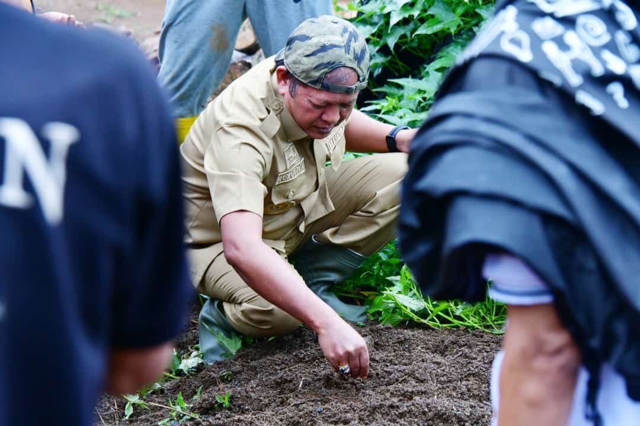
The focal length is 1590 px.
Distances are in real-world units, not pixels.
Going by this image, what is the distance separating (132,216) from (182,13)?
213 inches

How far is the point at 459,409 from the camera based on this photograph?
15.6 ft

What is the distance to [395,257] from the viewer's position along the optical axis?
6.68 m

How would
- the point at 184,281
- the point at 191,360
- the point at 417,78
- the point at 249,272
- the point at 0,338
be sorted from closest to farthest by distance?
the point at 0,338, the point at 184,281, the point at 249,272, the point at 191,360, the point at 417,78

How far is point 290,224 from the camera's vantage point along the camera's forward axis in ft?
20.0

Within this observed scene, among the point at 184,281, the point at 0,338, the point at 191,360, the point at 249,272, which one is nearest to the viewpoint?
the point at 0,338

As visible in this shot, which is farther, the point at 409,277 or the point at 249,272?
the point at 409,277

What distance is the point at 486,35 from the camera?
7.55 ft

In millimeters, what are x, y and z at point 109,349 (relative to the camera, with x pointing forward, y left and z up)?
(1922, 255, -166)

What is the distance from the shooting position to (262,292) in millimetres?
4870

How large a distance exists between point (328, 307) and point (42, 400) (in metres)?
3.06

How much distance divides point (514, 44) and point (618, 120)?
0.19 meters

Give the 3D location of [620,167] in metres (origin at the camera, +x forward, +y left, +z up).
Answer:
(2.11, -0.40, 0.06)

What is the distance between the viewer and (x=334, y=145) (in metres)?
6.08

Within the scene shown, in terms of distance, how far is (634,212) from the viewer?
2037 mm

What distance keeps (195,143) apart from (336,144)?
63 cm

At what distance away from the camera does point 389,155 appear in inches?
260

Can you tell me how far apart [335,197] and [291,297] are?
6.06 ft

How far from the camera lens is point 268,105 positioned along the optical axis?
215 inches

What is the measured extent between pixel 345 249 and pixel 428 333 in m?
0.78

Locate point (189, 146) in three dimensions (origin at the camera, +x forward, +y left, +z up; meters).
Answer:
(5.87, 0.48, 0.25)

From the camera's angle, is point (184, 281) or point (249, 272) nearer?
point (184, 281)

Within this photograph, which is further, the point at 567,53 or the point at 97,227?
the point at 567,53
